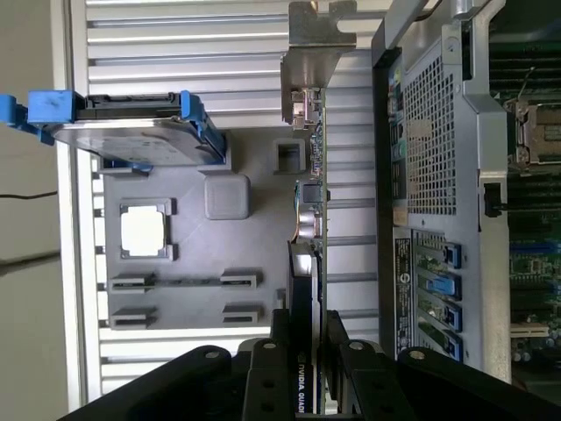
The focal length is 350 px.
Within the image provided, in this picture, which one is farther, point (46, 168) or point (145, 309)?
point (46, 168)

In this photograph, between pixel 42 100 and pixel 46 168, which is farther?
pixel 46 168

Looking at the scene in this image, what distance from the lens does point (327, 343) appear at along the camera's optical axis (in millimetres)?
141

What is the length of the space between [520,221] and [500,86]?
137mm

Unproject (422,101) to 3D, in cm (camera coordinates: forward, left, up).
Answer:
(26.8, -11.0, 8.8)

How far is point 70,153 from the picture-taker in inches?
14.32

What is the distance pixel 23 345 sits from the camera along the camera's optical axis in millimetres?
1225

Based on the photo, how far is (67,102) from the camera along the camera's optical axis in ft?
0.664

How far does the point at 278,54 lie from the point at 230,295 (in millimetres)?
257

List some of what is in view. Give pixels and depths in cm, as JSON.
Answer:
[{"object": "blue-framed hard drive", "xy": [132, 140], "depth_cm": 24.7}]

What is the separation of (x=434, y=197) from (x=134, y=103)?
0.213 meters

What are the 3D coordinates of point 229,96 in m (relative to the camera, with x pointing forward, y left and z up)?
(0.364, 0.055, 0.123)

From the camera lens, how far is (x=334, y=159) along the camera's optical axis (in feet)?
1.194

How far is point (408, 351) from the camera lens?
112mm

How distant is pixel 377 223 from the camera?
347 mm

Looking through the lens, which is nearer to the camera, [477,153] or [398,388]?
[398,388]

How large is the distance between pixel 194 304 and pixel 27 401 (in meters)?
1.325

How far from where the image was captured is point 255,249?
1.182ft
